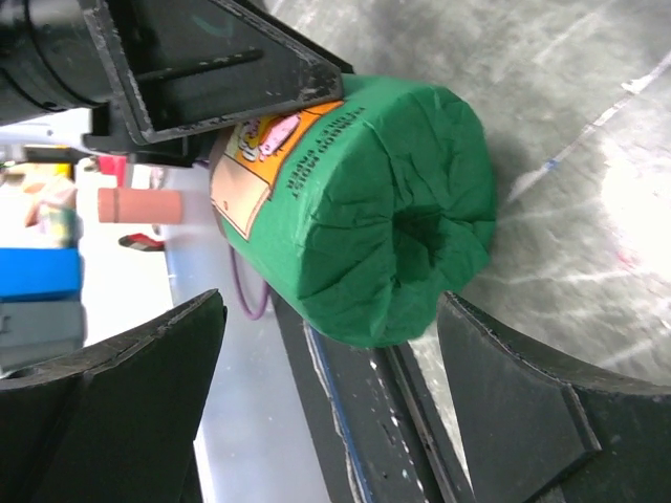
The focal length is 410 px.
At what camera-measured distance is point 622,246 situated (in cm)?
15.5

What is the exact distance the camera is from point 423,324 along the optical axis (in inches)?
7.36

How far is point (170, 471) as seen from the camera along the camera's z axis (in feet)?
0.34

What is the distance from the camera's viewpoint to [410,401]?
0.26 metres

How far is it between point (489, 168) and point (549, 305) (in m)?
0.07

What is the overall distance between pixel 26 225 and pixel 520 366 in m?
2.88

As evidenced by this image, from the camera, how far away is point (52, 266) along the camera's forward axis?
6.788ft

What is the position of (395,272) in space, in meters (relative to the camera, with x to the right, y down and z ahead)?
(0.021, 0.009, 0.165)

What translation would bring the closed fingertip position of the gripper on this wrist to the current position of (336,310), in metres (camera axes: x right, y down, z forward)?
(0.002, 0.005, 0.009)

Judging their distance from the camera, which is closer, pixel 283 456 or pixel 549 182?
pixel 549 182

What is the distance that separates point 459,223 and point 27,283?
2.39 m

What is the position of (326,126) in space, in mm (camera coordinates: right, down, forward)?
(-6, -47, 156)

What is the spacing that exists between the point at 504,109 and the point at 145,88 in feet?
0.52

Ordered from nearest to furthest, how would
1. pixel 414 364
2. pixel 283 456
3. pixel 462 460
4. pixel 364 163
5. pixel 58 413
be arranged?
pixel 58 413, pixel 364 163, pixel 462 460, pixel 414 364, pixel 283 456

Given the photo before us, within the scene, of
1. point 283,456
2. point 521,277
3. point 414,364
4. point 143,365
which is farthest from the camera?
point 283,456

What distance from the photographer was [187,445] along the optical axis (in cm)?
11.3

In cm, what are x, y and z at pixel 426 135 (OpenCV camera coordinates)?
(3.2, -4.3, 15.7)

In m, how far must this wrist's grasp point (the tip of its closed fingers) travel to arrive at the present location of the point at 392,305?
0.03

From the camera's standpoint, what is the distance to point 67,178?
7.999ft

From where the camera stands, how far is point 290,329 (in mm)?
382

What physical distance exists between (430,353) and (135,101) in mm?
195

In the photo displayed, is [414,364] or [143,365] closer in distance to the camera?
[143,365]

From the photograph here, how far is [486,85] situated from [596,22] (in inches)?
2.05

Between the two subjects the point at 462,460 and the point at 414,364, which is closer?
the point at 462,460

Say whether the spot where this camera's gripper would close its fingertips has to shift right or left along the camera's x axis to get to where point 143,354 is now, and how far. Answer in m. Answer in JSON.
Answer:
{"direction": "left", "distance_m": 0.039}

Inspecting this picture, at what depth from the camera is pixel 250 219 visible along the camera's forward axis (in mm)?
172

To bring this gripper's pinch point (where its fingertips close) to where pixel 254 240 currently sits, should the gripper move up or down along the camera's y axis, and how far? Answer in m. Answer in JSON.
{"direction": "up", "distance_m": 0.022}
